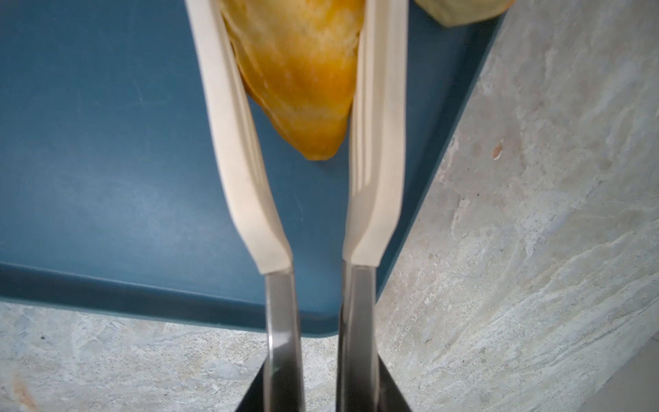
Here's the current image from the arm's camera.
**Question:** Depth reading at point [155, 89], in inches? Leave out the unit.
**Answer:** 3.8

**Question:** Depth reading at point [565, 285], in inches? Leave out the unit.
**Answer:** 8.0

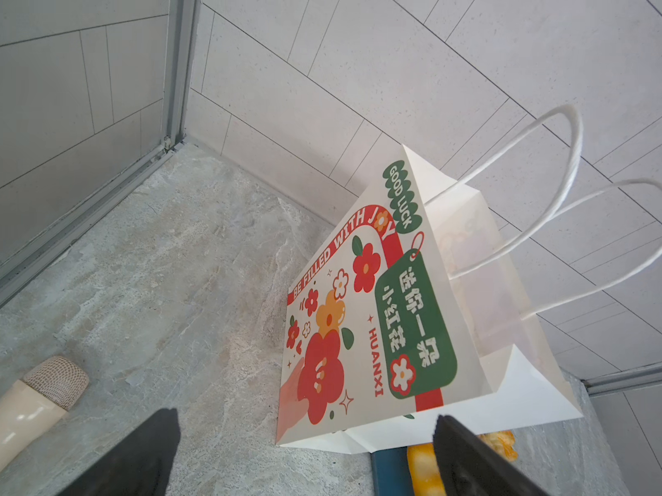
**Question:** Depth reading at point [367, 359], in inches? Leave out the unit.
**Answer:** 8.6

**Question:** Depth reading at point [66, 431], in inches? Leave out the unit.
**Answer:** 8.9

